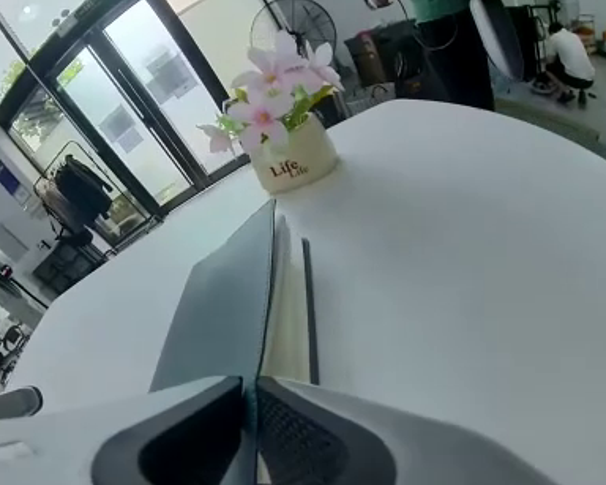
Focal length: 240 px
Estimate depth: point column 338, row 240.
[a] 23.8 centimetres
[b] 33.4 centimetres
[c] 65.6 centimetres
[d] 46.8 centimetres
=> a
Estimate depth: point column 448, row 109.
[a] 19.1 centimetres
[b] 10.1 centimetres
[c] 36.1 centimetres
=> c
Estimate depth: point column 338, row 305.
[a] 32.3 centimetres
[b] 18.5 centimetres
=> b
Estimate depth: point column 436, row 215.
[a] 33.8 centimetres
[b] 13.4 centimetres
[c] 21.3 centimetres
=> c
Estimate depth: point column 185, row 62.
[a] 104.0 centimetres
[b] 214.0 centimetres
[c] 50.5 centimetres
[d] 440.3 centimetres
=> b
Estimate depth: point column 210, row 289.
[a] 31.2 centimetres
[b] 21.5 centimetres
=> b
